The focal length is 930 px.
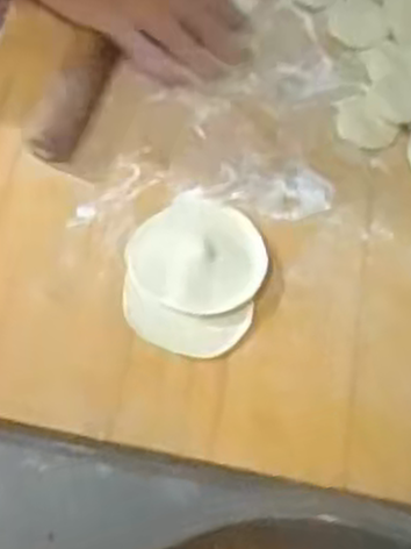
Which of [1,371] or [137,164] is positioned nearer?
[1,371]

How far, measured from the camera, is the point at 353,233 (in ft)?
1.942

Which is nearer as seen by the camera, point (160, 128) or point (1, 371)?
point (1, 371)

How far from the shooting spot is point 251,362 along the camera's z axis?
0.538 meters

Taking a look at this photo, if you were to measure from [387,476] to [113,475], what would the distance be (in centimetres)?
15.3

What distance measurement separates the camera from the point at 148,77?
0.621 m

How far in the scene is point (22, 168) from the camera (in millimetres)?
579

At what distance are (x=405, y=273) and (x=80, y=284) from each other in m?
0.199

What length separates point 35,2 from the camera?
0.632 metres

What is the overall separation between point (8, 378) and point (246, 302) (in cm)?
14.7

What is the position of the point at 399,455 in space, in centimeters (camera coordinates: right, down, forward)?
(11.0, 10.3, 52.7)

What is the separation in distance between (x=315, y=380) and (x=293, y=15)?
280 mm

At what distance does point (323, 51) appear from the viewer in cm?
66.7

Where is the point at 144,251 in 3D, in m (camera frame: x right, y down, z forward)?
(-0.037, -0.013, 0.559)

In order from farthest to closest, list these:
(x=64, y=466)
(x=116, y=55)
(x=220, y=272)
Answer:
(x=116, y=55) → (x=220, y=272) → (x=64, y=466)

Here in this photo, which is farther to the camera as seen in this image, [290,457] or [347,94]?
[347,94]

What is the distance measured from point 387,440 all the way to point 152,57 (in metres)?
0.291

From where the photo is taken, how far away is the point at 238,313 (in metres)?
0.549

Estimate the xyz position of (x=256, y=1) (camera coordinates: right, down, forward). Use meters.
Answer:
(0.035, -0.191, 0.678)

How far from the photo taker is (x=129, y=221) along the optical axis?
570 mm

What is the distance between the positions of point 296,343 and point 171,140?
0.523 ft

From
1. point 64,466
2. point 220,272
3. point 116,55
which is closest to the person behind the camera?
point 64,466

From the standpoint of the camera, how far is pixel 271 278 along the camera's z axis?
1.851 feet
